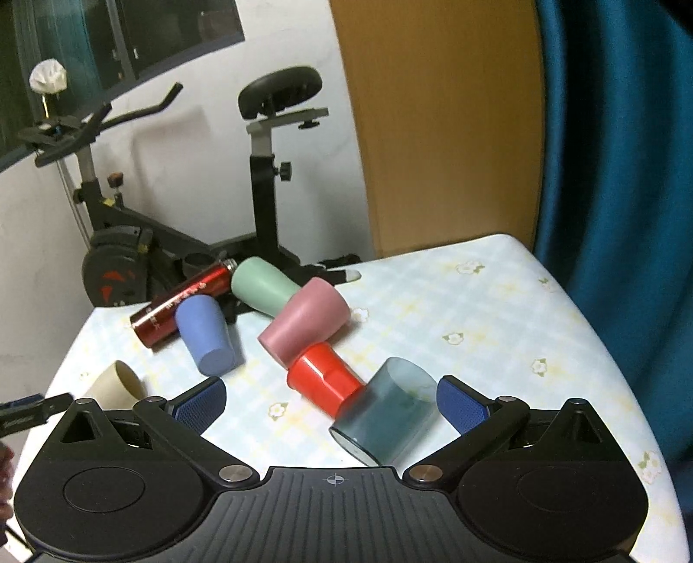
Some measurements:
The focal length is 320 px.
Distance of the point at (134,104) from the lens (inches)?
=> about 30 inches
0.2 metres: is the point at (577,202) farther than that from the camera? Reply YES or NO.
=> YES
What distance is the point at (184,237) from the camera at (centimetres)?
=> about 83 centimetres
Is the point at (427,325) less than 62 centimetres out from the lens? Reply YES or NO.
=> YES
